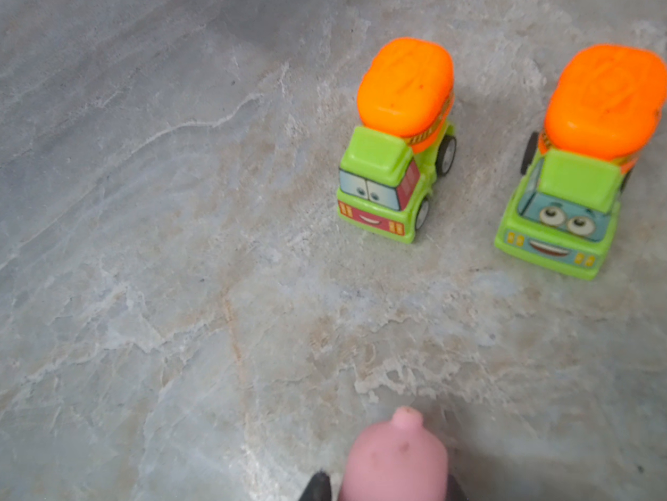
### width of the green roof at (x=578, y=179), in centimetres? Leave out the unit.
1.1

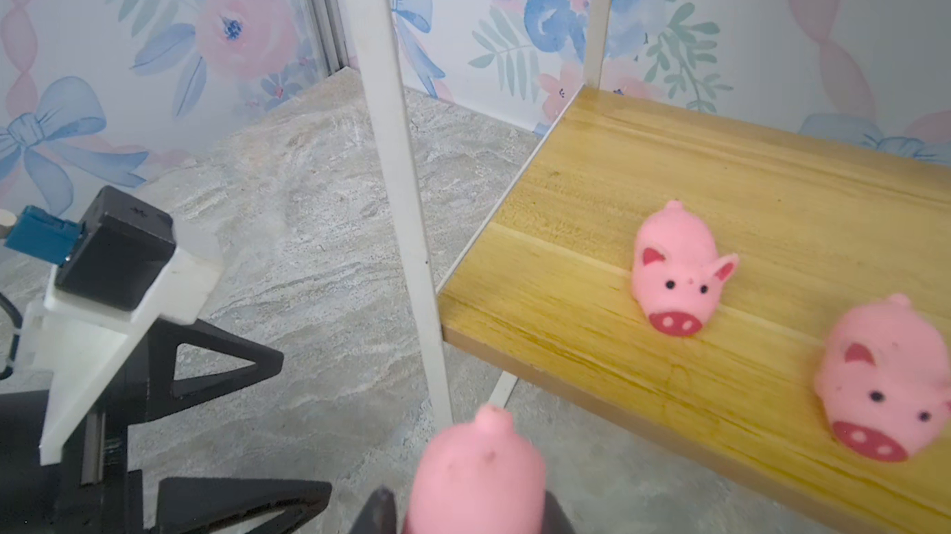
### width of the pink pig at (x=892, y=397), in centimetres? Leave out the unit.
4.1

